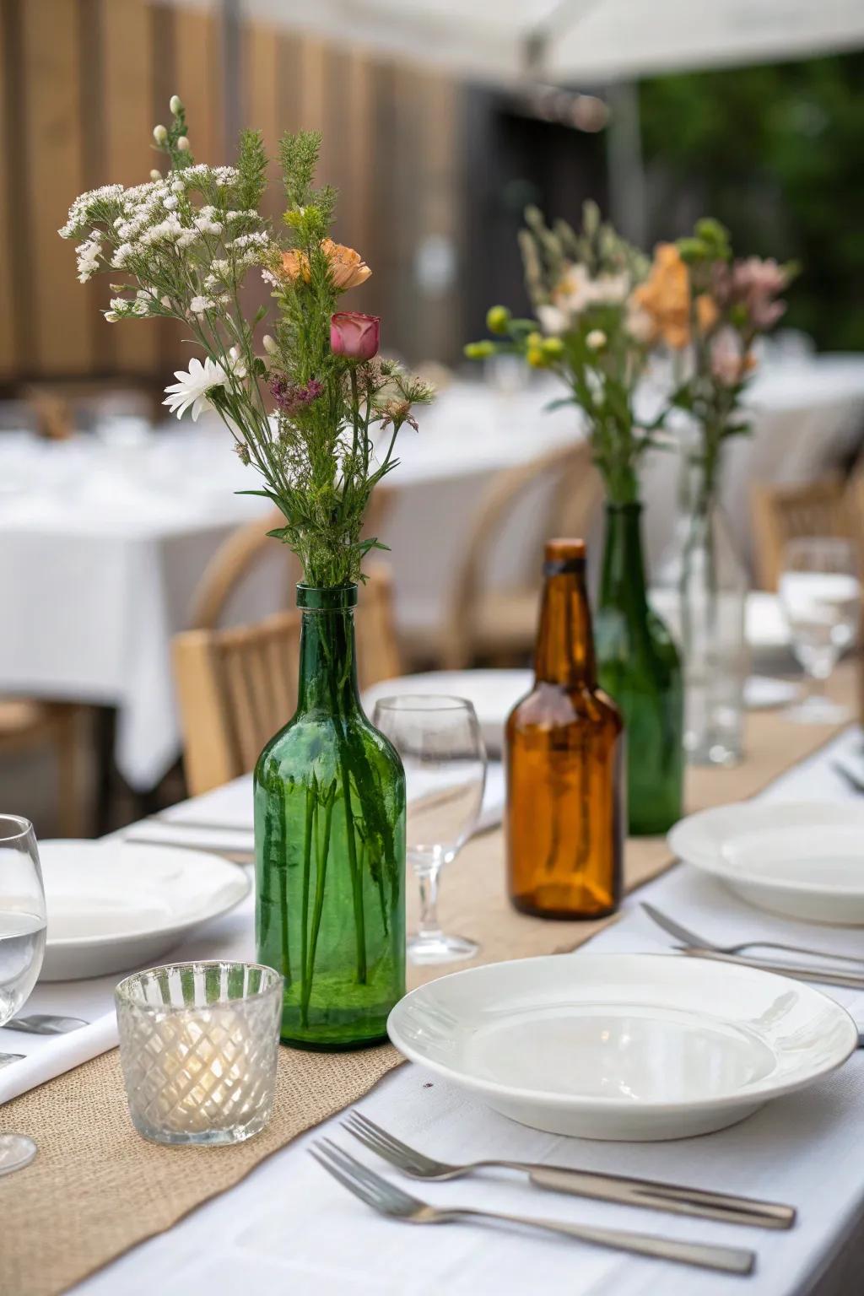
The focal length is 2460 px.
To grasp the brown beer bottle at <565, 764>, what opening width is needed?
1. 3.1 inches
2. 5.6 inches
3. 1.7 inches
1. 3.1 inches
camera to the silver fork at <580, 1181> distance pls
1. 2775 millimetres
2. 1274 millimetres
2. 1274 millimetres
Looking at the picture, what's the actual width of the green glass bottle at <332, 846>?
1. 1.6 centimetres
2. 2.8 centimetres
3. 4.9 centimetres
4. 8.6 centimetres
4. 8.6 centimetres
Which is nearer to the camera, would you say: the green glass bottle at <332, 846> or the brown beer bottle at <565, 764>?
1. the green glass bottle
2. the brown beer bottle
1. the green glass bottle
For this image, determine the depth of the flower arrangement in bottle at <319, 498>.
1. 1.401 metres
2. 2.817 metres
1. 1.401 metres
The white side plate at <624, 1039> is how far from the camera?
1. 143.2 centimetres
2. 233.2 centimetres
1. 143.2 centimetres
